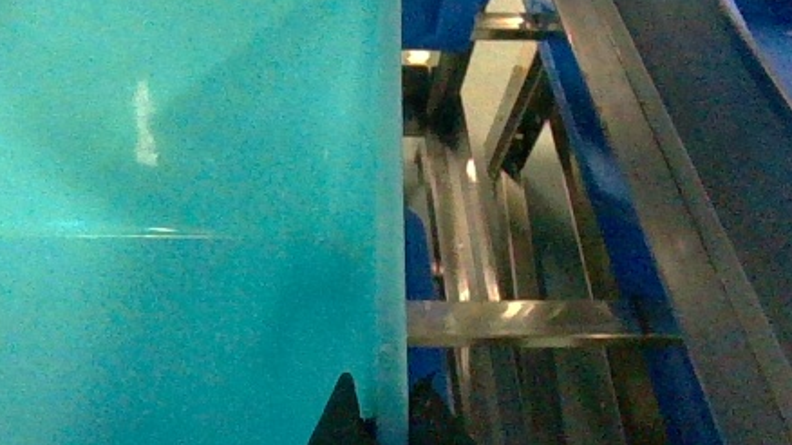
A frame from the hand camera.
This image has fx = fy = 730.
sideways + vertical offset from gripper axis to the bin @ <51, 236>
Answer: 0.096 metres left, then 0.048 metres down
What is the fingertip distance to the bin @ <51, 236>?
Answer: approx 0.160 metres
